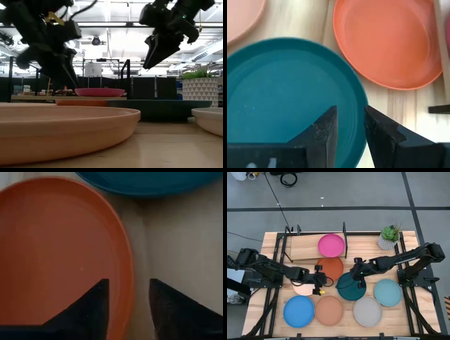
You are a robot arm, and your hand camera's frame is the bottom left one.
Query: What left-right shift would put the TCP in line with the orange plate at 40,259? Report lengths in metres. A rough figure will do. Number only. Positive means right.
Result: -0.09
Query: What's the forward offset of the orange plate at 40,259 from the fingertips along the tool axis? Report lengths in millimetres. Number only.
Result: 94
